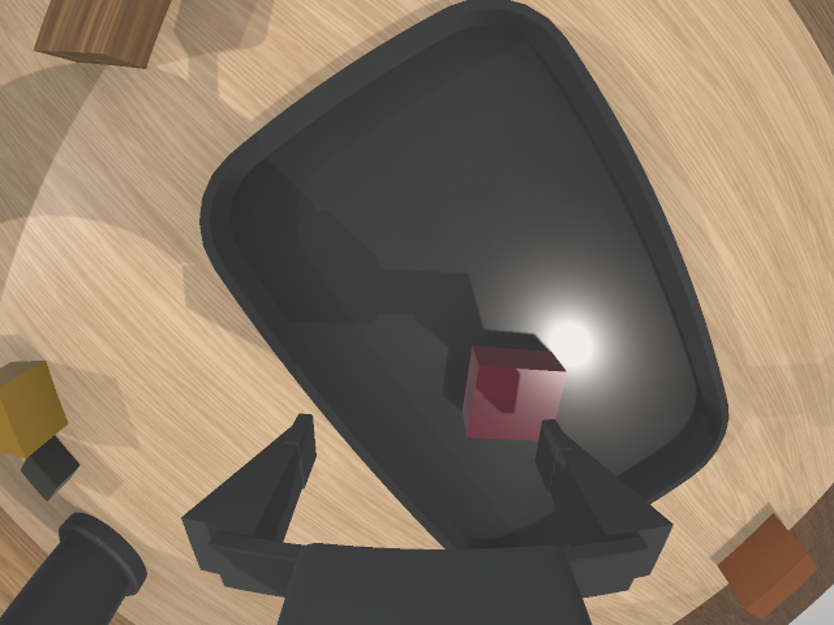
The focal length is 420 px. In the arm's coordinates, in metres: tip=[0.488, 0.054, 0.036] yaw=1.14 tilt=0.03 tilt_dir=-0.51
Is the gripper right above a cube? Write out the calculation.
Cube: pixel (28, 408)
Going straight down, the gripper lands at: (426, 385)
Offset right in the image ~ -0.260 m
Offset up in the image ~ -0.027 m
Image right, in the arm's axes = (cos(yaw), sin(yaw)) = (cos(1.14), sin(1.14)) = (0.418, 0.909)
Image up, in the arm's axes = (-sin(yaw), cos(yaw)) = (-0.909, 0.418)
Move = offset right * image right + offset up * image up = -0.260 * (0.418, 0.909) + (-0.027) * (-0.909, 0.418) = (-0.084, -0.248) m
Goal = tip + move = (0.488, 0.054) + (-0.084, -0.248) = (0.404, -0.194) m
Length of the move = sqrt((-0.084)**2 + (-0.248)**2) = 0.262 m
Lined up (within 0.02 m)? 0.262 >= 0.02, so no
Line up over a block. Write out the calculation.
Block: pixel (511, 392)
Going straight down, the gripper lands at: (426, 385)
Offset right in the image ~ 0.037 m
Offset up in the image ~ 0.009 m
Image right, in the arm's axes = (cos(yaw), sin(yaw)) = (cos(1.14), sin(1.14)) = (0.418, 0.909)
Image up, in the arm's axes = (-sin(yaw), cos(yaw)) = (-0.909, 0.418)
Move = offset right * image right + offset up * image up = 0.037 * (0.418, 0.909) + 0.009 * (-0.909, 0.418) = (0.007, 0.037) m
Goal = tip + move = (0.488, 0.054) + (0.007, 0.037) = (0.495, 0.091) m
Length of the move = sqrt(0.007**2 + 0.037**2) = 0.038 m
Lined up before the move (within 0.02 m)? 0.038 >= 0.02, so no
